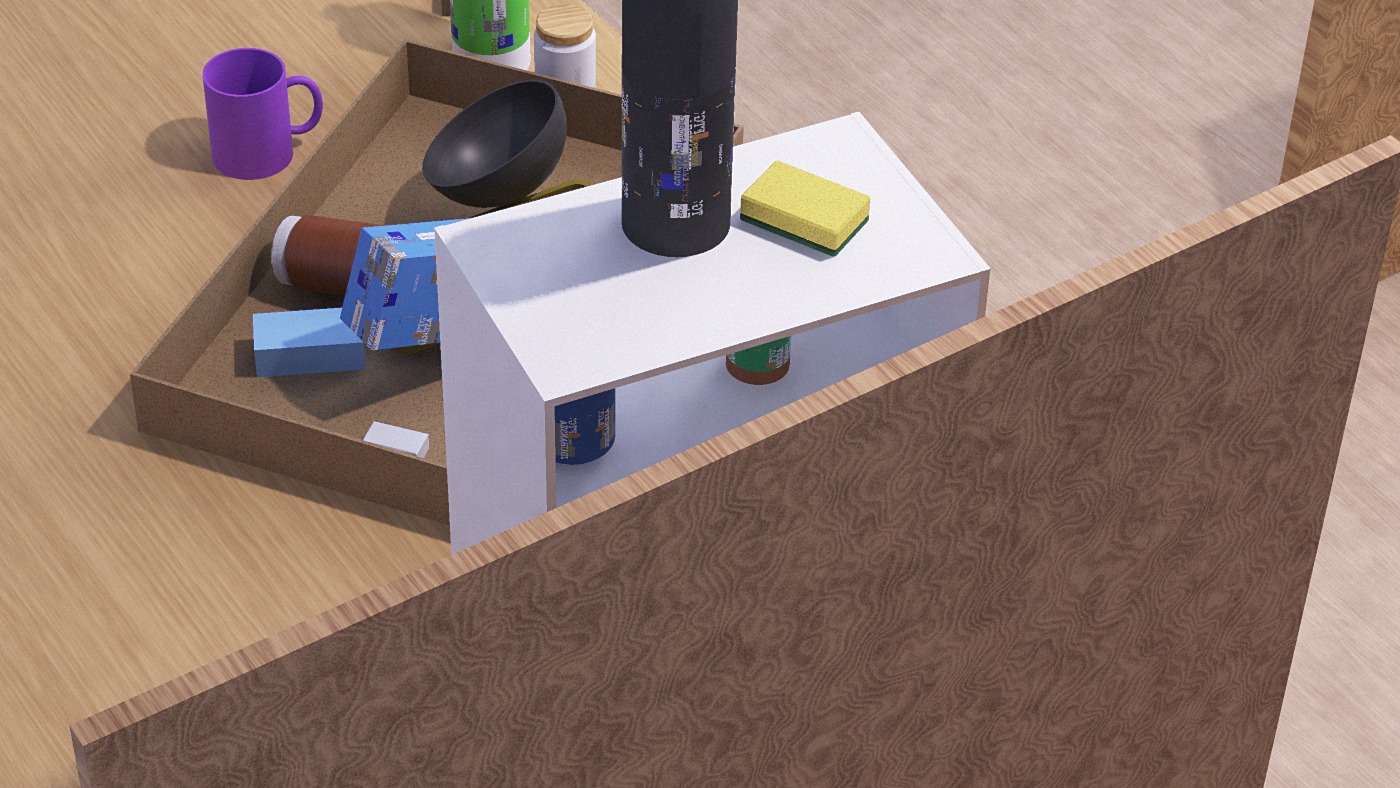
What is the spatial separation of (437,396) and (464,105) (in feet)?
1.553

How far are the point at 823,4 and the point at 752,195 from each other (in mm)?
2386

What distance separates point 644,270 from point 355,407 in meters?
0.660

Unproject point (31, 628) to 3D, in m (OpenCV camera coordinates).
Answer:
(-0.609, 0.214, 2.696)

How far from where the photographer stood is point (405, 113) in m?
3.276

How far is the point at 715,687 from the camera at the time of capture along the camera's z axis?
87.49 inches

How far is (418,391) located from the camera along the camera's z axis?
2.939 metres

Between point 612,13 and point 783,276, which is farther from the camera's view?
point 612,13

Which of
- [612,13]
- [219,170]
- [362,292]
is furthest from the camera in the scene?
[612,13]

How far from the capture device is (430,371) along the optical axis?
2.961 meters

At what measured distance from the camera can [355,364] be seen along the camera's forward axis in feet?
9.695

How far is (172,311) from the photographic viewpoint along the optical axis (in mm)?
3026

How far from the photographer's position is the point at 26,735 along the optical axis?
2.601 metres

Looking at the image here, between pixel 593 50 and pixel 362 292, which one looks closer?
pixel 362 292

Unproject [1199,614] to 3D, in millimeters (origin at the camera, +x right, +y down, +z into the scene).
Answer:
(437, 193, 2588)

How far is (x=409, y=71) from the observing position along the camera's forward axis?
328.0 centimetres

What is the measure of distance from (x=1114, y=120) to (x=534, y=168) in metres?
1.699
